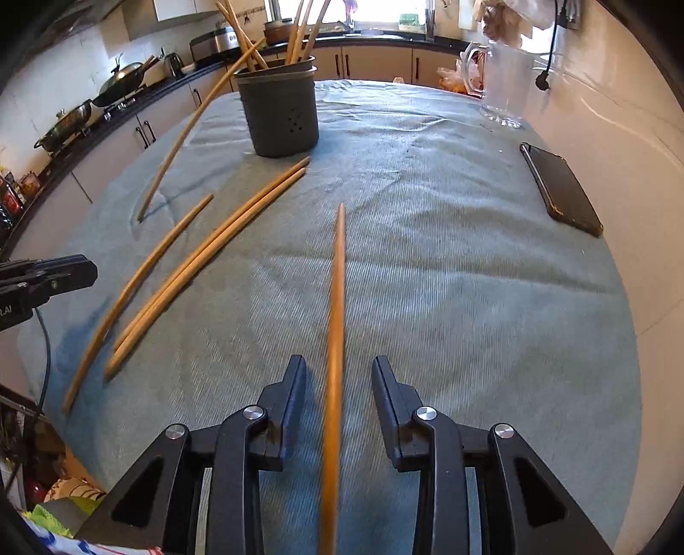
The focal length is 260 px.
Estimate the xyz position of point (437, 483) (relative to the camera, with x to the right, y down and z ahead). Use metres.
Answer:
(0.025, 0.047, 0.050)

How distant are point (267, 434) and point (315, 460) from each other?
4.8 cm

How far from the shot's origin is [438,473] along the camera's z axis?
0.174ft

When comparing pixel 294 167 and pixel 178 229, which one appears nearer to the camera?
pixel 178 229

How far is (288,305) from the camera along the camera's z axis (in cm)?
14.9

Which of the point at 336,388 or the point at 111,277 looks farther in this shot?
the point at 111,277

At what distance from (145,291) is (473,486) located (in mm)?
246

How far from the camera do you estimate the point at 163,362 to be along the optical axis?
0.437 feet

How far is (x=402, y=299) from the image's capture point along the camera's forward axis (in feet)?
0.480

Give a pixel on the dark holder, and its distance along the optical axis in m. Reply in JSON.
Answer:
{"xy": [280, 115], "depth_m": 0.201}

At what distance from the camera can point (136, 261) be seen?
183 mm

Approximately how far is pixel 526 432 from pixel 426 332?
83mm

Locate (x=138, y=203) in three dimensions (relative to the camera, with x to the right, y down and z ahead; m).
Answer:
(-0.239, -0.110, 0.235)

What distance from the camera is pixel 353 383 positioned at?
0.124m

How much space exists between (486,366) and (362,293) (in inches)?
3.23

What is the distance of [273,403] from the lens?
0.086 m

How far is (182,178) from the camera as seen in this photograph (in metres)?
0.246

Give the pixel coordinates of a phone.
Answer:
(560,188)

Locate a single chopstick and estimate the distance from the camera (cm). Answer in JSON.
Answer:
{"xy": [338, 299], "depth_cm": 14.7}

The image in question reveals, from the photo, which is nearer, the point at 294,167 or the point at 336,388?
the point at 336,388
